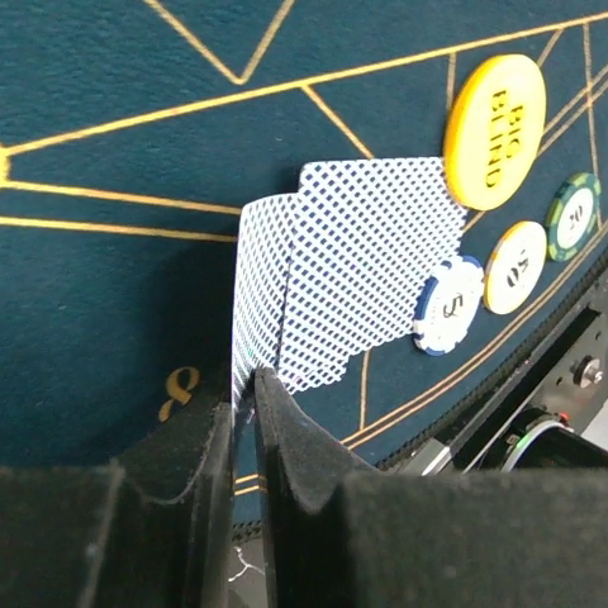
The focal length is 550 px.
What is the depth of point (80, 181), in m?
0.111
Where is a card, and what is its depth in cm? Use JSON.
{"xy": [259, 298], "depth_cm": 14.4}
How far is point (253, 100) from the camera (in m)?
0.128
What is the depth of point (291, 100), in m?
0.135
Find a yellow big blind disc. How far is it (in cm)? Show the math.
Pixel: (494, 132)
Edge pixels: (475, 209), (514, 54)
Span in the image = √((514 − 475)² + (209 − 54)²) = 160 px
Real span ≈ 5.0 cm
Depth = focal length × real span ÷ span in the image = 550 × 5.0 ÷ 160 = 17.2 cm
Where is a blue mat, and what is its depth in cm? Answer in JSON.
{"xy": [43, 279], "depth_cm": 11.4}
